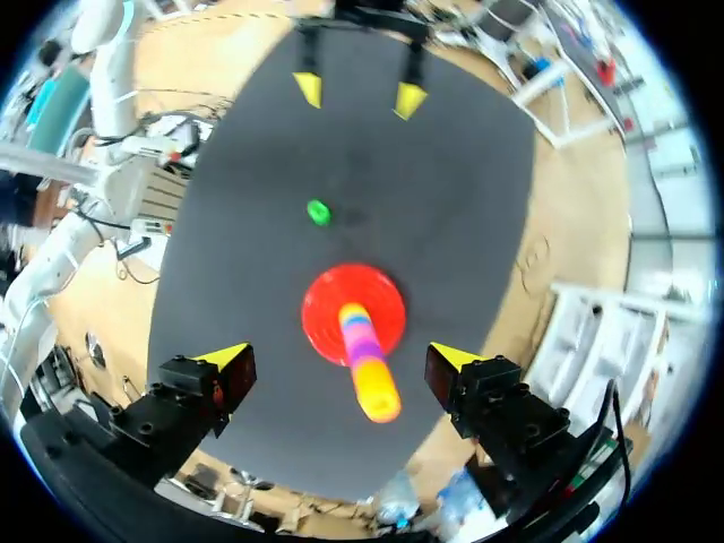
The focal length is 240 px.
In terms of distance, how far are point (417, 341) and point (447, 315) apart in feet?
0.24

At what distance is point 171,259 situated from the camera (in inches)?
15.30

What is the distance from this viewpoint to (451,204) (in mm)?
400

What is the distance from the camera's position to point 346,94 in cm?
38.0

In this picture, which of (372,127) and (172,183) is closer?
(372,127)

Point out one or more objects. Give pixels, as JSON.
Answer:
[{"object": "orange cylinder", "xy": [376, 393]}]

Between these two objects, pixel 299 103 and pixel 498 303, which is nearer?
pixel 299 103

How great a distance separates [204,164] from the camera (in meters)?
0.38

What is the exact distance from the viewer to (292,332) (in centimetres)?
40.3

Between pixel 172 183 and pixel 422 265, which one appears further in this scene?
pixel 172 183

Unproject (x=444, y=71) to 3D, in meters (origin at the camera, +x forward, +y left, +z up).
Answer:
(0.376, -0.213, 0.435)

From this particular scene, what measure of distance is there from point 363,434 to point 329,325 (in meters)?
0.28

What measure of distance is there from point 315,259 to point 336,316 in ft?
0.33

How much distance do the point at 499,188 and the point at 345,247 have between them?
0.34m

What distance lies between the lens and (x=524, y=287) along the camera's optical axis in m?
1.18

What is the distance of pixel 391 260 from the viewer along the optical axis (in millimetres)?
402

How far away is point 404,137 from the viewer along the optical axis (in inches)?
15.33

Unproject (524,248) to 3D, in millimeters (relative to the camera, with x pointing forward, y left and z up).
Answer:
(1162, -1054, 99)
